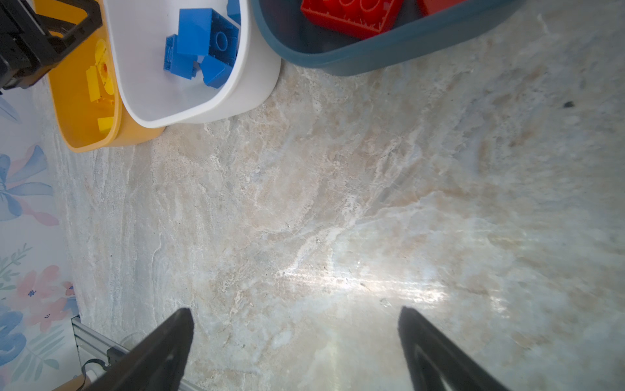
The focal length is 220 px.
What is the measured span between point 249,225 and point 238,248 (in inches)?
1.29

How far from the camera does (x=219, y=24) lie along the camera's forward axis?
186 millimetres

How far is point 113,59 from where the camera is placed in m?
0.209

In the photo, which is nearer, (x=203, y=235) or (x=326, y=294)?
(x=326, y=294)

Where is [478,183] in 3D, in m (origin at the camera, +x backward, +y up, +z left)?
(-0.147, 0.007, -0.122)

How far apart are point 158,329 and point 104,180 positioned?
42.5 cm

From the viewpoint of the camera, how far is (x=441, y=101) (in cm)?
15.0

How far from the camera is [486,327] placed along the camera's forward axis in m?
0.156

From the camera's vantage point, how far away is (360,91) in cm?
17.3

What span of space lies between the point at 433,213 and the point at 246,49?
16.9cm

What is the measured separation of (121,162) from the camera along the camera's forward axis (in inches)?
13.96

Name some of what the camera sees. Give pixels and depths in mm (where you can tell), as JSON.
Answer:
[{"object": "dark teal tub", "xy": [372, 57]}, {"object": "veined marble tabletop", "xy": [304, 203], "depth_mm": 210}]

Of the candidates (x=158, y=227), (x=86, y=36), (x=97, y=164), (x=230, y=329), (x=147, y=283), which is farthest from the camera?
(x=97, y=164)

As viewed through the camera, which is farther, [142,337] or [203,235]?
[142,337]

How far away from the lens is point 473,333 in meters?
0.160

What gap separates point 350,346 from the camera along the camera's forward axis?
20.8 centimetres

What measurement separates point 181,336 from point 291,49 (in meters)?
0.146

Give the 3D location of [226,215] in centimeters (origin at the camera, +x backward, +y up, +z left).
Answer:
(-26.1, -2.3, 8.3)
